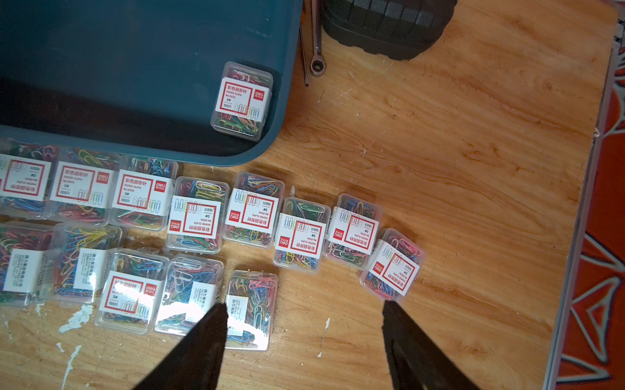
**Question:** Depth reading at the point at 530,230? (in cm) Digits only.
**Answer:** 29.0

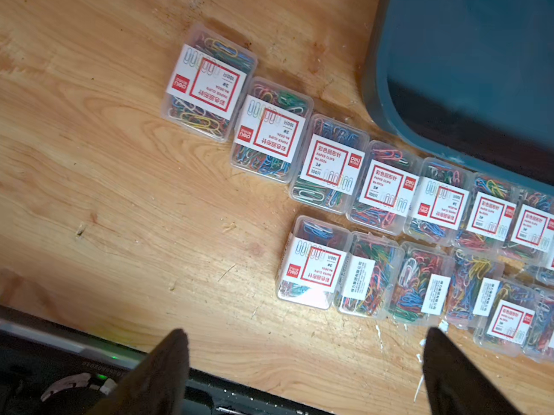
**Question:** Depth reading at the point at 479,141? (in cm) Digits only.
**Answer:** 25.7

